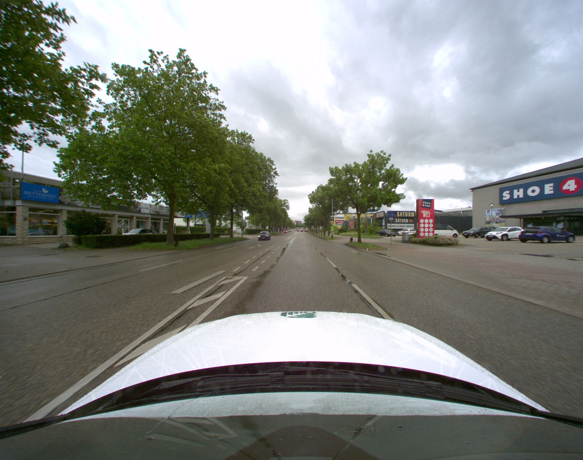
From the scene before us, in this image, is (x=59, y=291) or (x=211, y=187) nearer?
(x=59, y=291)

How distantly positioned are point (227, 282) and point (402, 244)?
18.2 m

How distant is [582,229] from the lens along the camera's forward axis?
104 ft

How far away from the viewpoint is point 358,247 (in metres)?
18.0

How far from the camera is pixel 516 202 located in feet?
132

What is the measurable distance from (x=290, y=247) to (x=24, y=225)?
23060 mm

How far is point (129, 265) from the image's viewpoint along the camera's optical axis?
10.1m

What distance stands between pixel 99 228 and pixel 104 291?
17.0 metres

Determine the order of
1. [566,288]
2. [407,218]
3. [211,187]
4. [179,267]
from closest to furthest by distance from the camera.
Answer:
1. [566,288]
2. [179,267]
3. [211,187]
4. [407,218]

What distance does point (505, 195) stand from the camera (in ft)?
137

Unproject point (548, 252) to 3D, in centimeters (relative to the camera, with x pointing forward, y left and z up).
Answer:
(1244, -1442, -132)

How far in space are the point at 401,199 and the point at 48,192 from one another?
107 feet

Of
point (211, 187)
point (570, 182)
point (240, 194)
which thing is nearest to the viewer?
point (211, 187)

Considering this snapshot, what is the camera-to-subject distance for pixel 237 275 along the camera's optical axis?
23.8 ft

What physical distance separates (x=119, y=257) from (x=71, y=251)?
4.93 meters

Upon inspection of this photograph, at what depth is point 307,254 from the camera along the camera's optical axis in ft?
45.4

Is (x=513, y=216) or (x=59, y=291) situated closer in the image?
(x=59, y=291)

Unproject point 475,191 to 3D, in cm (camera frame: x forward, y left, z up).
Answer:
(4849, -4008, 819)

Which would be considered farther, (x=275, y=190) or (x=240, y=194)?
(x=275, y=190)

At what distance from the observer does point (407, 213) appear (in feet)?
186

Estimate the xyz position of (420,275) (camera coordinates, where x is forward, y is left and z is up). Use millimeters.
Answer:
(7191, -4135, -1529)

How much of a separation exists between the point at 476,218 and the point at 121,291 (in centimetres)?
6169

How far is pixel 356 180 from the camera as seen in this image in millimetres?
20809
